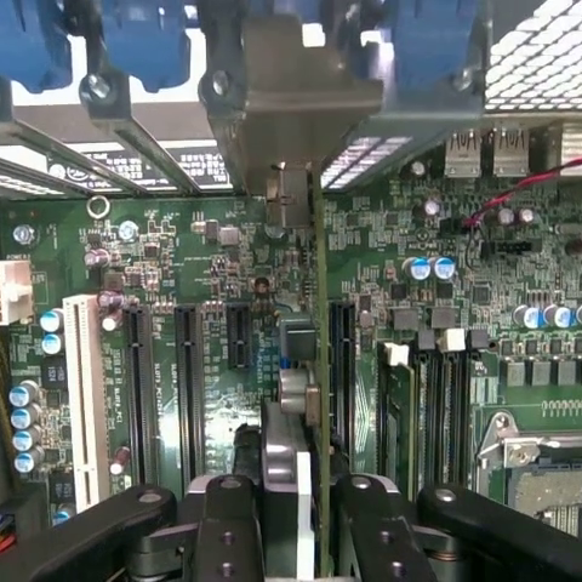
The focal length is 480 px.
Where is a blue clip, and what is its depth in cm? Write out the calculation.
Location: (142, 35)
Edge pixels: (106, 46), (189, 46)
Size in the image = 189 − 106 = 83 px
Actual size ≈ 1.2 cm
Depth = focal length × actual size / size in the image = 480 × 1.2 / 83 = 6.9 cm
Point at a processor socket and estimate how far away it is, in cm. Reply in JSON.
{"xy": [566, 497], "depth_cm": 19.9}
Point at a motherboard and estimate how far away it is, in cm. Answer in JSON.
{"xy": [177, 256], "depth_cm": 19.1}
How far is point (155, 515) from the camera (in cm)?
9.2
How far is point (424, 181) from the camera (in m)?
0.187
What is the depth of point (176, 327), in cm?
19.2
